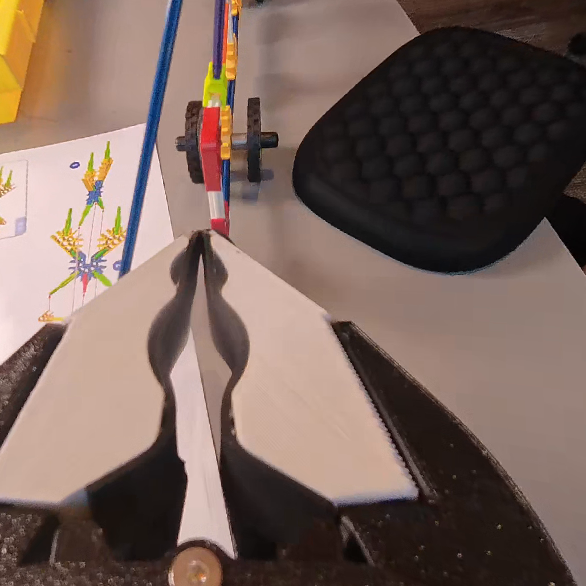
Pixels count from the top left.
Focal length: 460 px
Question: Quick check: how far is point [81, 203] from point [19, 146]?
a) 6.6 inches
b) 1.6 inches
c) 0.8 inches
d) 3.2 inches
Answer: d)

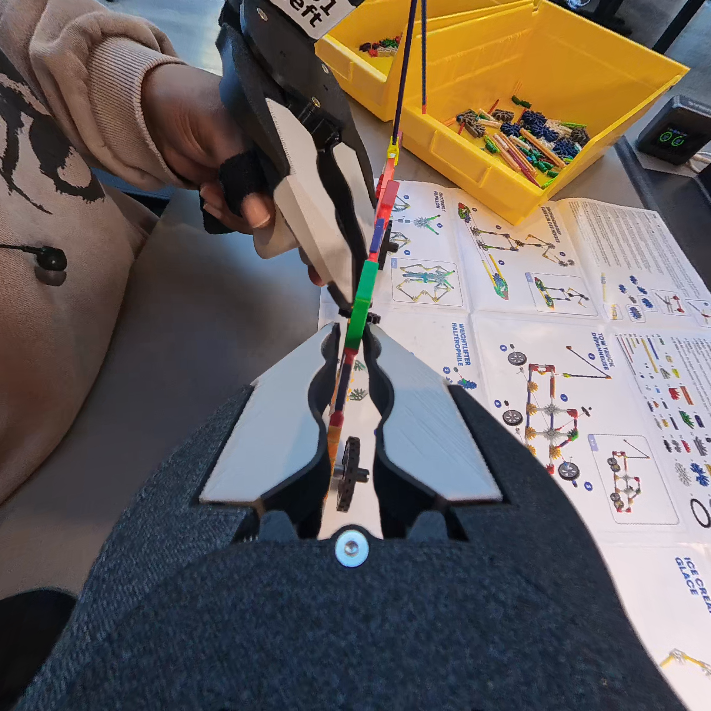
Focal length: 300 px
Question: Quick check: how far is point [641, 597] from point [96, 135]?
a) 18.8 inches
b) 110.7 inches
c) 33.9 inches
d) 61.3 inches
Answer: a)

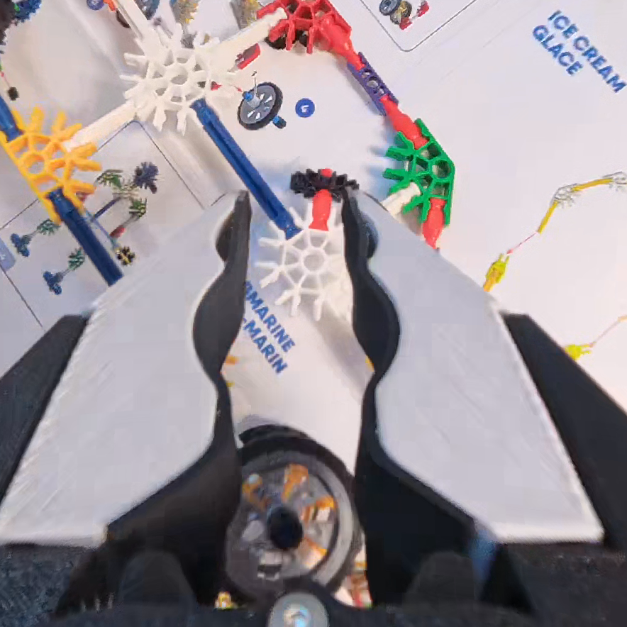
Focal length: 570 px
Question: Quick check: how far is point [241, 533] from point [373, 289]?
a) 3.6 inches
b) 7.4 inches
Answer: a)

